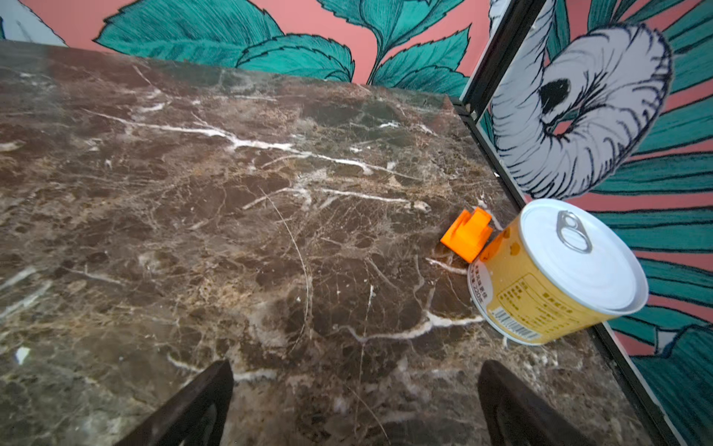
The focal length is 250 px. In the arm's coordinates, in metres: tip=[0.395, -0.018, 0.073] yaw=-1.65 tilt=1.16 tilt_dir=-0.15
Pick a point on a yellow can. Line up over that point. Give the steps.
Yellow can: at (555, 278)
Going straight down, the gripper lands at: (335, 399)
Error right in the picture ≈ 0.113 m
Error up in the picture ≈ 0.045 m
Picture right, in the arm's axes = (cos(yaw), sin(yaw)) = (cos(-1.65), sin(-1.65)) = (-0.079, -0.997)
Picture up, in the arm's axes = (-sin(yaw), cos(yaw)) = (0.997, -0.079)
Move = error right × picture right + error up × picture up = 0.113 × (-0.079, -0.997) + 0.045 × (0.997, -0.079) = (0.036, -0.116) m
Goal = tip + move = (0.395, -0.018) + (0.036, -0.116) = (0.431, -0.134) m
Distance to move = √(0.036² + (-0.116)²) = 0.121 m
Already lined up (within 0.02 m)? 0.121 ≥ 0.02, so no
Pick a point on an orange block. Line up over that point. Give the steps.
Orange block: at (467, 237)
Going straight down, the gripper lands at: (335, 399)
Error right in the picture ≈ 0.099 m
Error up in the picture ≈ 0.100 m
Picture right, in the arm's axes = (cos(yaw), sin(yaw)) = (cos(-1.65), sin(-1.65)) = (-0.079, -0.997)
Picture up, in the arm's axes = (-sin(yaw), cos(yaw)) = (0.997, -0.079)
Move = error right × picture right + error up × picture up = 0.099 × (-0.079, -0.997) + 0.100 × (0.997, -0.079) = (0.092, -0.107) m
Goal = tip + move = (0.395, -0.018) + (0.092, -0.107) = (0.487, -0.125) m
Distance to move = √(0.092² + (-0.107)²) = 0.141 m
Already lined up (within 0.02 m)? 0.141 ≥ 0.02, so no
